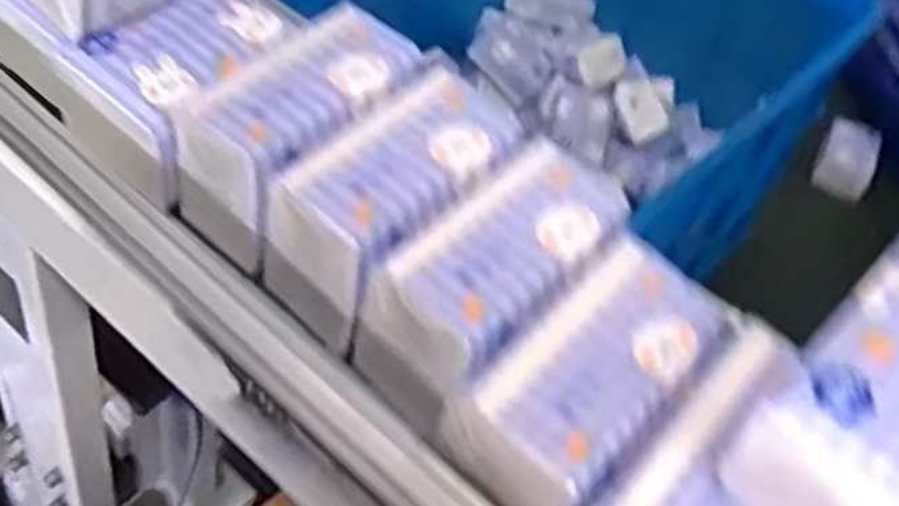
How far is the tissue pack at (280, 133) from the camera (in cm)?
52.9
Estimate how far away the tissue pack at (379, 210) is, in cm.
50.9
